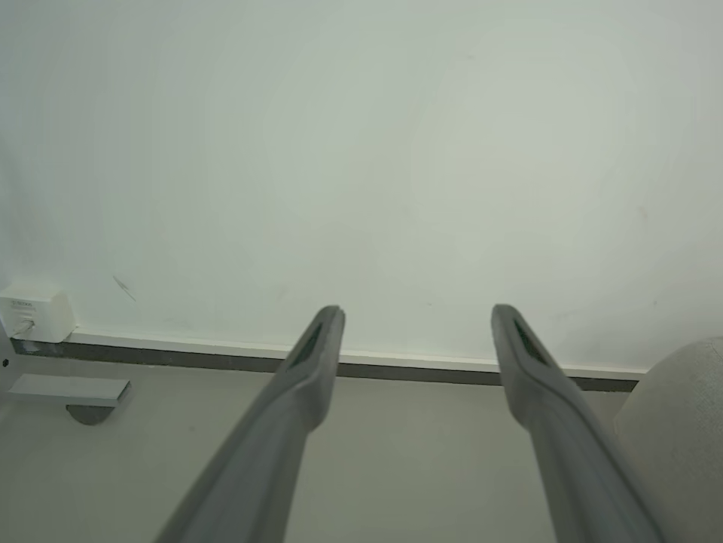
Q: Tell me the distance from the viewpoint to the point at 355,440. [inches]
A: 25.3
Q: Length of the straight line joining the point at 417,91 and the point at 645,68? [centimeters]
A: 34.1
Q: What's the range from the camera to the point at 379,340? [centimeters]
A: 72.7
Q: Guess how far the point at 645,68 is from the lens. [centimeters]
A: 49.0
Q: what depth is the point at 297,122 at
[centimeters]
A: 54.6
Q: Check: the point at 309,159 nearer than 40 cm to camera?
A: no
